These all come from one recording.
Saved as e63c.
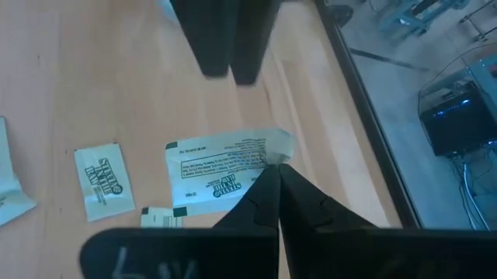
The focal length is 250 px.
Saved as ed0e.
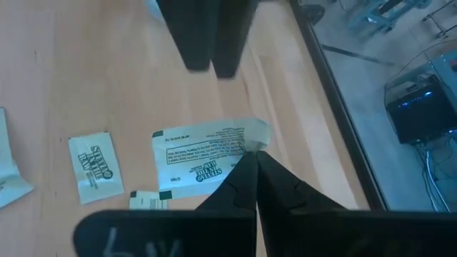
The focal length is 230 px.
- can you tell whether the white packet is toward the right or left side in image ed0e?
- left
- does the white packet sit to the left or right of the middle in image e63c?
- left
